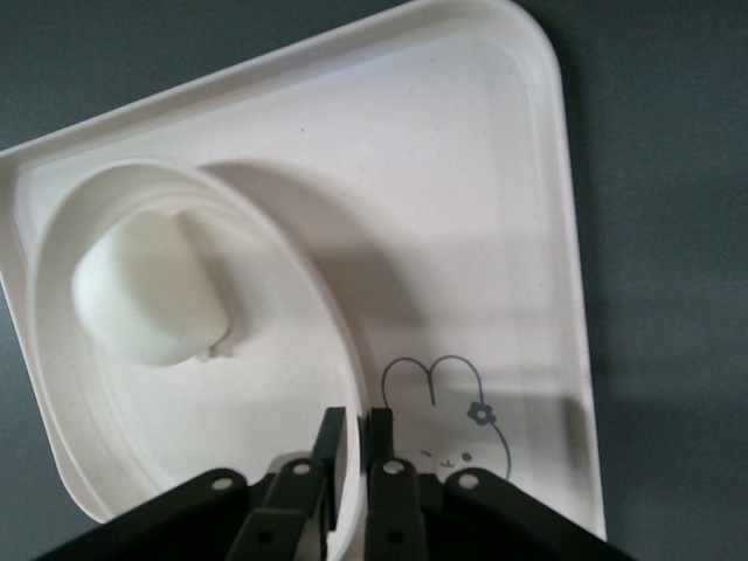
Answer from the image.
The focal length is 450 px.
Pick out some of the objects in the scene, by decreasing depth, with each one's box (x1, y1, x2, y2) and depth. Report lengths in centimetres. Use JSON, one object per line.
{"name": "white rounded object", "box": [28, 159, 367, 560], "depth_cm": 23.5}
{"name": "white rounded object", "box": [72, 210, 229, 366], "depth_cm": 17.2}
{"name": "white rectangular tray", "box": [0, 0, 604, 536], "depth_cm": 16.4}

